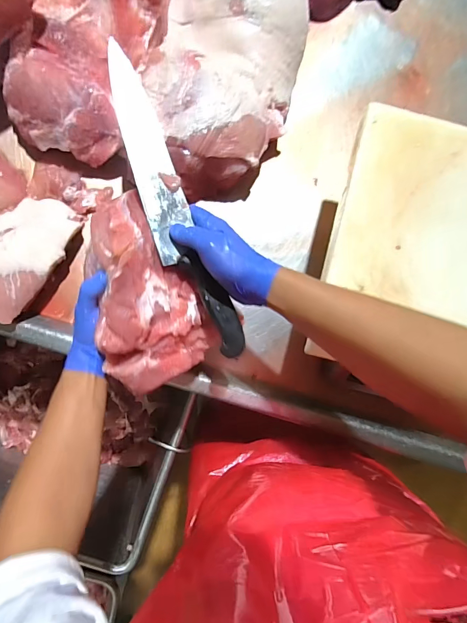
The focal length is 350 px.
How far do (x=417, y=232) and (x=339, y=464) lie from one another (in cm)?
32.7

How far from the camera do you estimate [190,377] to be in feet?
1.68

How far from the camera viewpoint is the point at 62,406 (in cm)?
38.3

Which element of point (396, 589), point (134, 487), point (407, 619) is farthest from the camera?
point (134, 487)

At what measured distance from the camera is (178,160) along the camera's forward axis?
487mm

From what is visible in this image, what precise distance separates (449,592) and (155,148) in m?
0.44

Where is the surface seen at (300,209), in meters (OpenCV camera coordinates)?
(0.098, -0.155, 0.577)

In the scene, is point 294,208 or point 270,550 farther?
point 294,208

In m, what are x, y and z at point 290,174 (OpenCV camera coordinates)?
(0.084, -0.212, 0.590)

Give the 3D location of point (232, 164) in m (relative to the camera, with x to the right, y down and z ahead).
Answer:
(-0.006, -0.200, 0.507)

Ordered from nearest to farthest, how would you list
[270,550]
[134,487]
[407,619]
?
[407,619]
[270,550]
[134,487]

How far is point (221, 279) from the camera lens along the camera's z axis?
14.88 inches

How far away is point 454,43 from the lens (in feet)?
2.08

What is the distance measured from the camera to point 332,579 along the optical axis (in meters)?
0.21

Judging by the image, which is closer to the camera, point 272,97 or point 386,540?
point 386,540

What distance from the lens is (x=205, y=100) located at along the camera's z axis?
0.47 meters

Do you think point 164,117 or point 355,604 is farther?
point 164,117

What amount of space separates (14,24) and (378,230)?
0.52 metres

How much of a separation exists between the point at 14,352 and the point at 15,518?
88.0 centimetres

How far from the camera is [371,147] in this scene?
45.4 centimetres

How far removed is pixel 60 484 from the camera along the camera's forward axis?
1.104 feet

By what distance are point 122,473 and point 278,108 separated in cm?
101.0

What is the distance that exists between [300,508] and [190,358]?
204 mm
